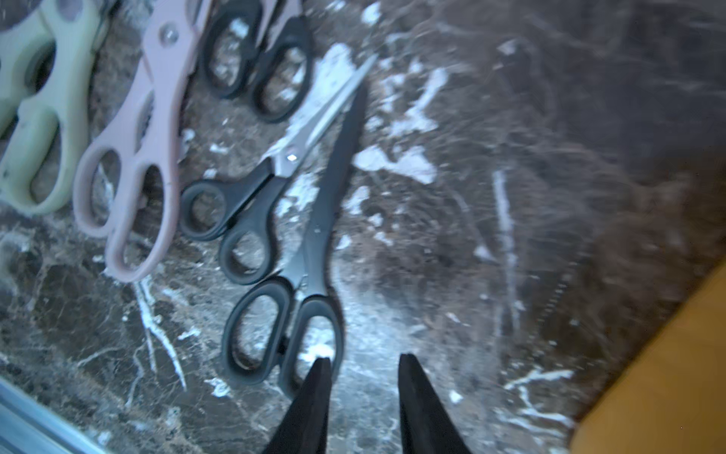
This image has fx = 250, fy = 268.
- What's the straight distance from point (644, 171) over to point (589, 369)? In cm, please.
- 10.5 cm
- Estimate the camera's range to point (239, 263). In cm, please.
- 15.4 cm
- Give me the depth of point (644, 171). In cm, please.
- 13.1 cm
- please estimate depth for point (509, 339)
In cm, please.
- 14.7 cm
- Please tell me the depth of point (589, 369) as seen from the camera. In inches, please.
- 5.7 in
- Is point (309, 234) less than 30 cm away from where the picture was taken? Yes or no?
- yes
